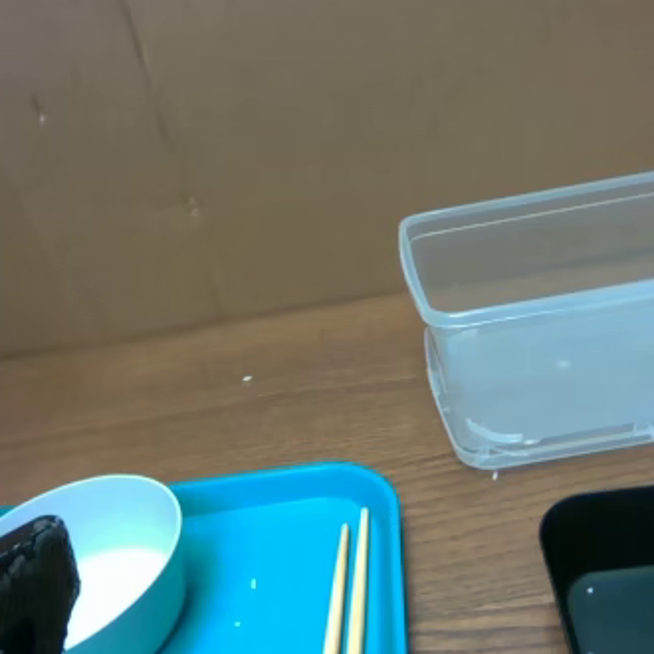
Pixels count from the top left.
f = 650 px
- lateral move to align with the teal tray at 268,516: Left: 7 centimeters
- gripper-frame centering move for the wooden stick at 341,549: Left: 2 centimeters / down: 18 centimeters
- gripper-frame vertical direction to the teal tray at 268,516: Down
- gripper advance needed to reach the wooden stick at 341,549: 18 centimeters
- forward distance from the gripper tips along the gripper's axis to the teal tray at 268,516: 22 centimeters
